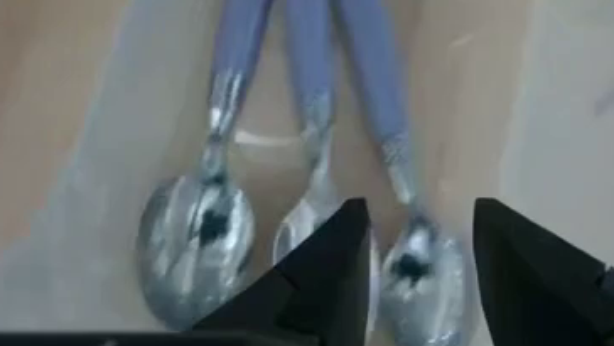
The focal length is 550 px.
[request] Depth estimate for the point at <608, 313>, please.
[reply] around 6.1 centimetres
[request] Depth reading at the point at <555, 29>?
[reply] around 20.6 centimetres
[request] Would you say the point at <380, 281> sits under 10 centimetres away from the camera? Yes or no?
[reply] no
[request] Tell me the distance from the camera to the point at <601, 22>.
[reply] around 20.7 centimetres
